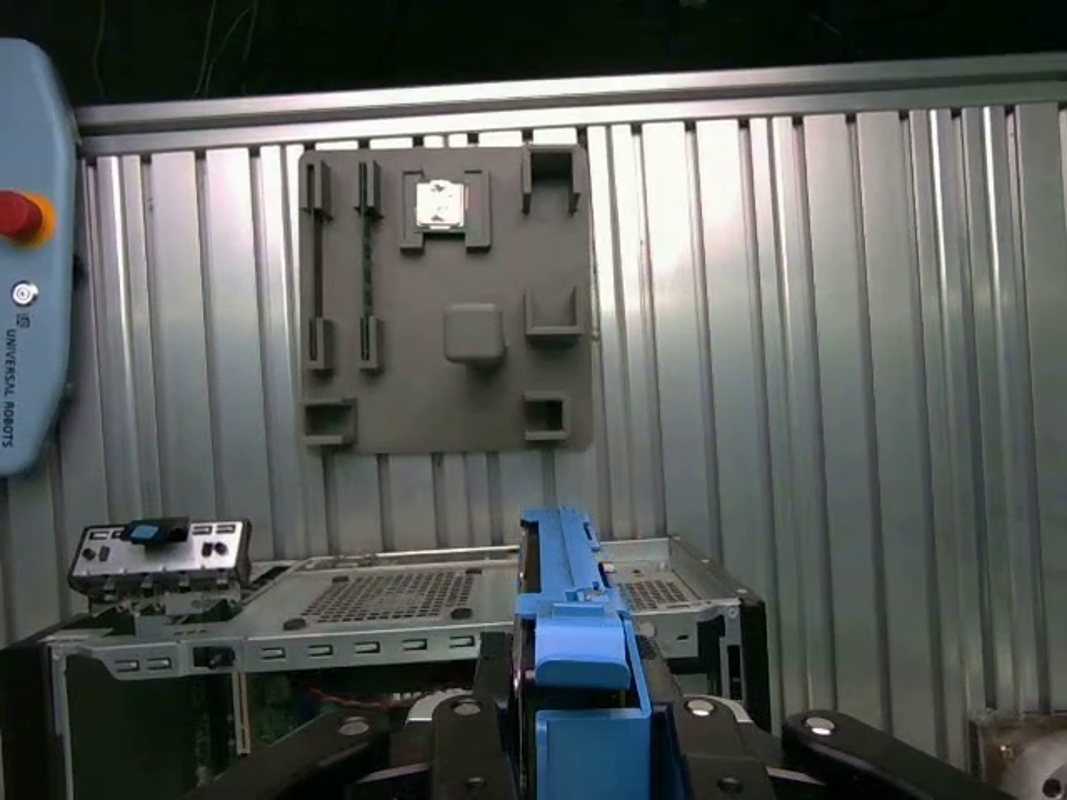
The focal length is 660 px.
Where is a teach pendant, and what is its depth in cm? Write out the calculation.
Pixel: (27, 267)
Opposite edges: (39, 47), (39, 455)
Size in pixels = 455 - 47 = 408 px
Actual size: about 27.8 cm
Depth = focal length * actual size / size in pixels = 660 * 27.8 / 408 = 45.0 cm
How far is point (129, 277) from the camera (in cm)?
47.8
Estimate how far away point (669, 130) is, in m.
0.483
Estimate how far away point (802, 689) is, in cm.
48.5
